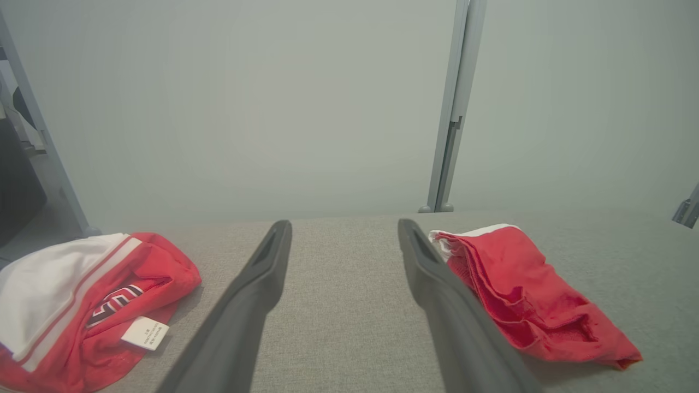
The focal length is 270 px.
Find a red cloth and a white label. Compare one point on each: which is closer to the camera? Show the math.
Red cloth: at (88, 359), depth ≈ 21.3 cm
White label: at (144, 334), depth ≈ 24.1 cm
Comparison: 21.3 < 24.1
Closer to the camera: red cloth
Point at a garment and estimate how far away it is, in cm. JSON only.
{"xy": [554, 325], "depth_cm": 21.5}
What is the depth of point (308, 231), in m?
0.449
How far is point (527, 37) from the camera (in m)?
0.634
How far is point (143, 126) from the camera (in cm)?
61.7
